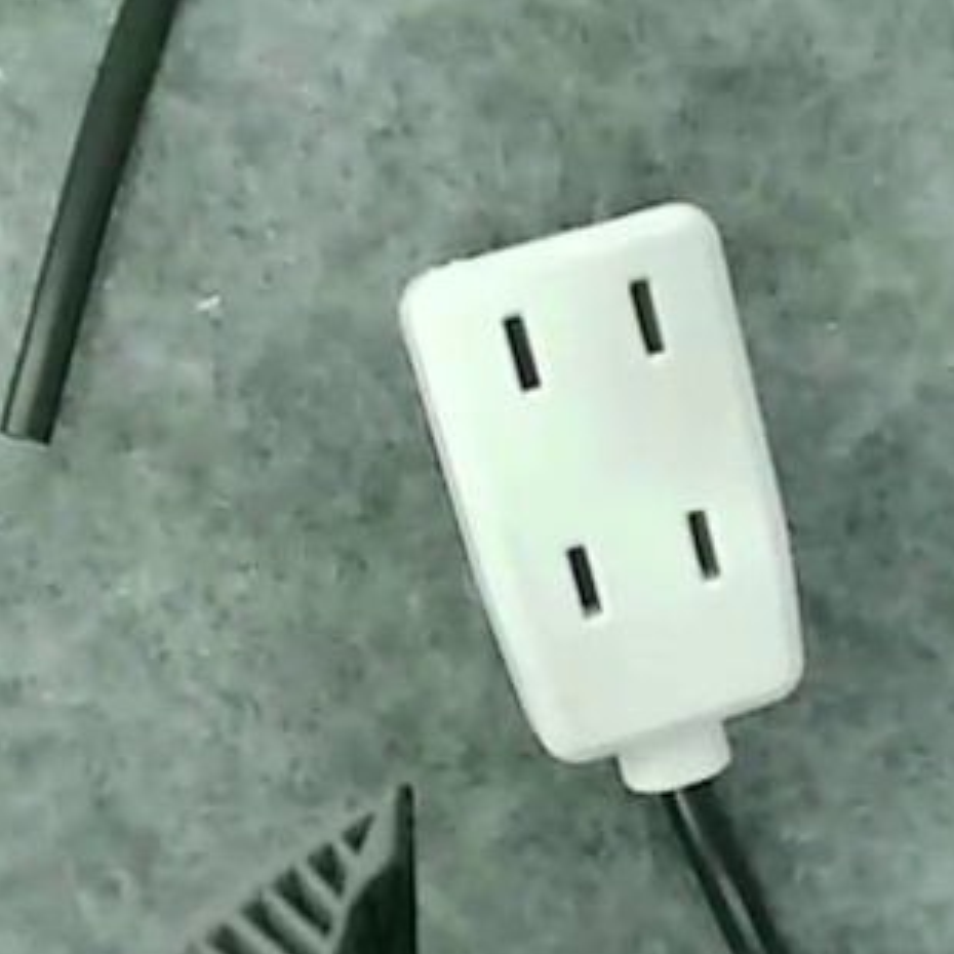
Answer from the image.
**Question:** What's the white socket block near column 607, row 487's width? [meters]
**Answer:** 0.030 meters

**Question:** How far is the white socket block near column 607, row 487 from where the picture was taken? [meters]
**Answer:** The camera is 0.129 meters from the white socket block near column 607, row 487.

